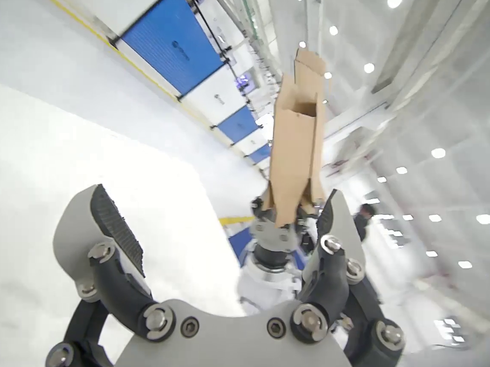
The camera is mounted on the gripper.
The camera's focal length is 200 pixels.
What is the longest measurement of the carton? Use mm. It's about 228 millimetres long.
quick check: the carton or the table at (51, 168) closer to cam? The nearer one is the carton.
